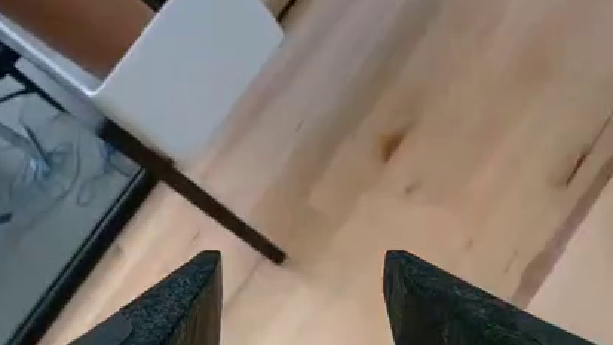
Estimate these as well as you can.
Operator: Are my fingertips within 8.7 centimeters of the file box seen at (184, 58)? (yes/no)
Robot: No
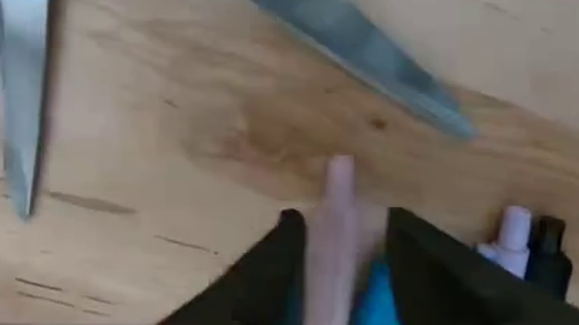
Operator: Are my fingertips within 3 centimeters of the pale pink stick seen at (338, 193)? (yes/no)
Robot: Yes
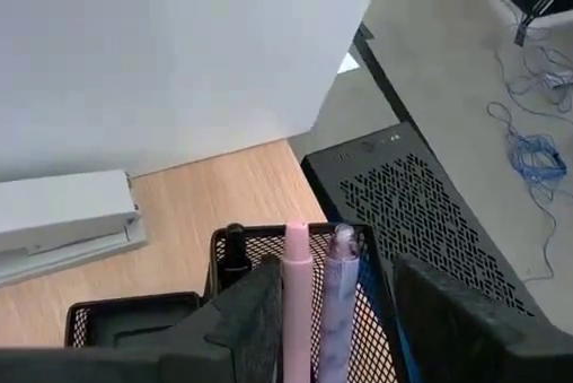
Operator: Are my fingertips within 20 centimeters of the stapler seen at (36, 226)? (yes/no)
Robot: Yes
